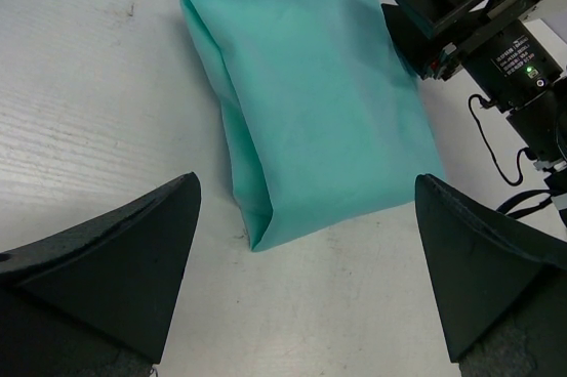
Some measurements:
Forward gap along the gripper's pointing direction between gripper tips and the cloth at x=329, y=136? (in mm) -> 103
How far sideways must you move the gripper to be aligned with the cloth at x=329, y=136? (in mm) Count right as positive. -> 9
